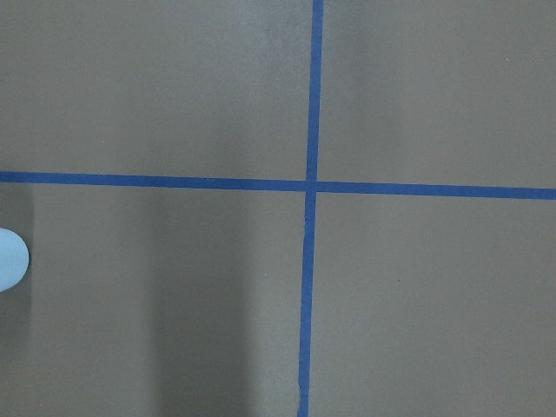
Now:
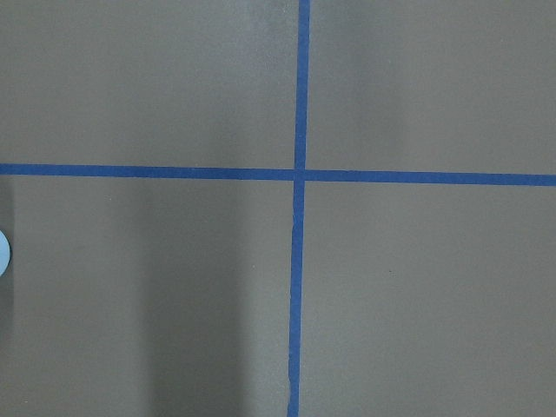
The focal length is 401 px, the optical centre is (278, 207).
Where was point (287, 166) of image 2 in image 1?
[300, 177]
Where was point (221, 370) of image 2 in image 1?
[232, 376]
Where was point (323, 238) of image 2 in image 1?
[333, 248]
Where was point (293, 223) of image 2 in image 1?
[304, 233]
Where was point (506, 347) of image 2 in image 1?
[510, 355]
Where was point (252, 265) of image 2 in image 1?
[264, 273]
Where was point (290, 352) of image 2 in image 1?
[300, 358]
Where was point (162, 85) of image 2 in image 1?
[179, 98]
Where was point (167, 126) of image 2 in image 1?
[183, 138]
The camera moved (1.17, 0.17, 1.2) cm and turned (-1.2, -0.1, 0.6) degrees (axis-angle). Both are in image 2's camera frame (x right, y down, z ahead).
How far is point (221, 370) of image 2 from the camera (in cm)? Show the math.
Match in image 1: (232, 376)
Lens distortion: small
With the camera's turn undone = (232, 376) rotated by (1.2, 0.1, -0.6) degrees = (235, 367)
Disparity in x = 235 − 221 = 14 px
Pixels from centre = 235 − 278 = -43 px
Depth = (focal length × move right − pixels from centre × move ahead) / disparity = (401 × 1.17 − (-43) × 1.2) / 14 = (469.17 − (-51.6)) / 14 = 520.77 / 14 = 37.2 cm
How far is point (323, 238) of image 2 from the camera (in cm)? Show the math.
Match in image 1: (333, 248)
Lens distortion: small
With the camera's turn undone = (333, 248) rotated by (1.2, 0.1, -0.6) degrees = (334, 239)
Disparity in x = 334 − 323 = 11 px
Pixels from centre = 334 − 278 = 56 px
Depth = (focal length × move right − pixels from centre × move ahead) / disparity = (401 × 1.17 − 56 × 1.2) / 11 = (469.17 − 67.2) / 11 = 401.97 / 11 = 36.5 cm
